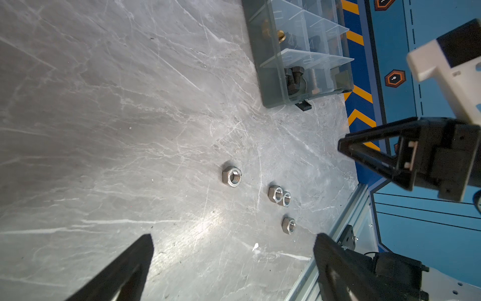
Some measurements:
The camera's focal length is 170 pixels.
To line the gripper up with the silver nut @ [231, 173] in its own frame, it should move 0.5 centimeters to the left and 4.2 centimeters down.
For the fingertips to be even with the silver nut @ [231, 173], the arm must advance 12.4 centimeters.
